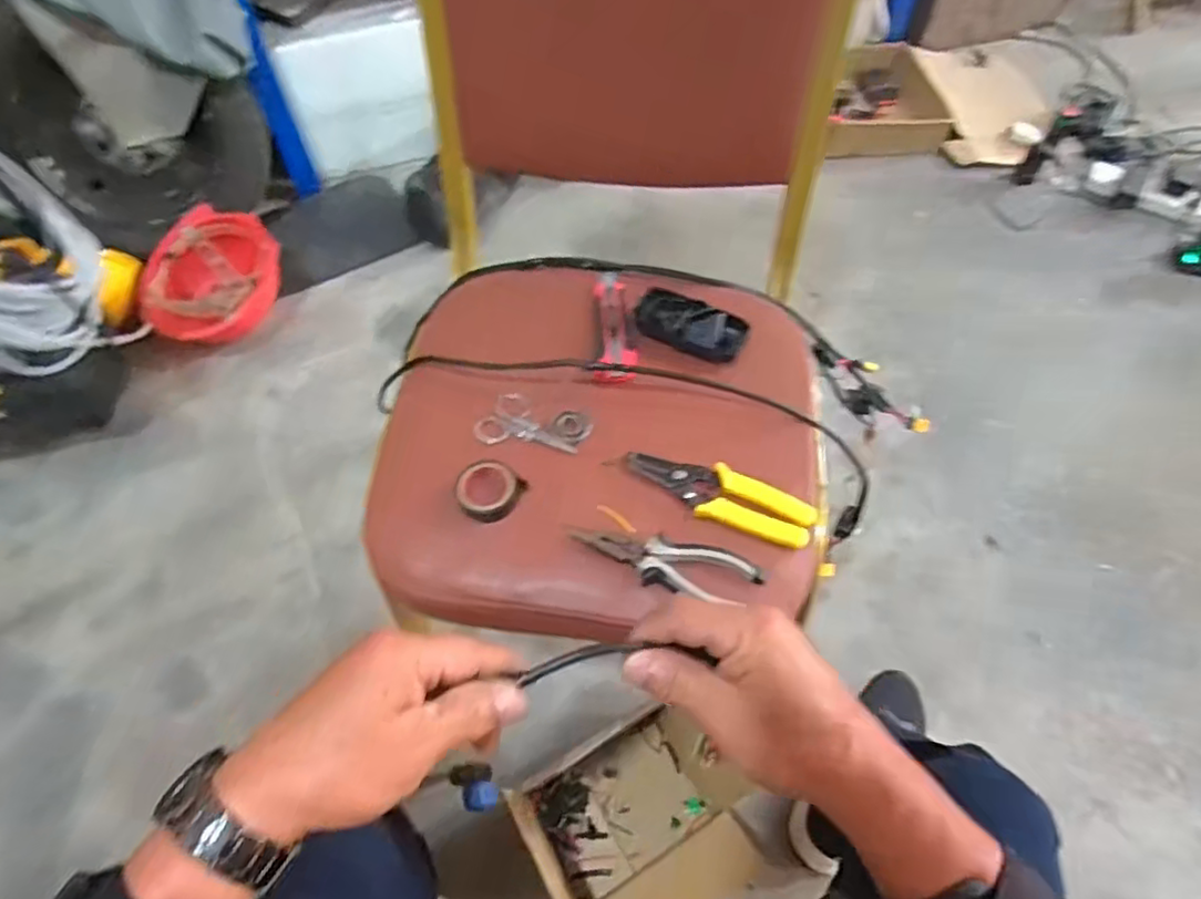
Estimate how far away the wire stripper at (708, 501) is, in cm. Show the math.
Opposite edges: (621, 458), (813, 527)
Real span: about 17.0 cm
Apparent span = sqrt((813 - 621)^2 + (527 - 458)^2) = 204 px
Focal length: about 700 px
Distance = focal length * real span / apparent span = 700 * 17.0 / 204 = 58.3 cm
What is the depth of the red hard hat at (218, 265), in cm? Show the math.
Opposite edges: (138, 283), (281, 282)
Real span: about 24.8 cm
Apparent span = sqrt((281 - 138)^2 + (283 - 282)^2) = 143 px
Distance = focal length * real span / apparent span = 700 * 24.8 / 143 = 121.4 cm
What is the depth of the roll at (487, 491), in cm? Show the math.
Opposite edges: (505, 465), (468, 516)
Real span: about 5.2 cm
Apparent span = sqrt((505 - 468)^2 + (516 - 465)^2) = 63 px
Distance = focal length * real span / apparent span = 700 * 5.2 / 63 = 57.8 cm
